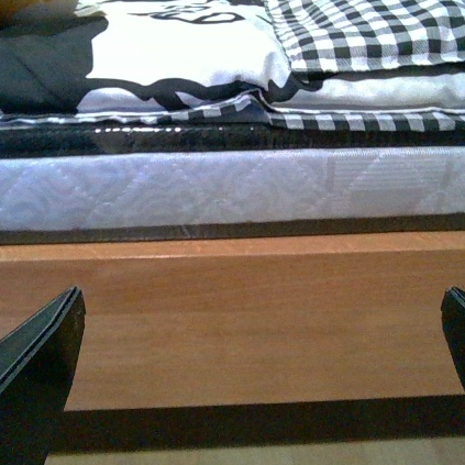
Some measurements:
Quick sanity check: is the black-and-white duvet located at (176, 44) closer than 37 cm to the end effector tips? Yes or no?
yes
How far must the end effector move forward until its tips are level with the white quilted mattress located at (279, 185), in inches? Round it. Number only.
8
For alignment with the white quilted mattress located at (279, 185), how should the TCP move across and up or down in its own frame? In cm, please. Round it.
3 to the right, then 8 down
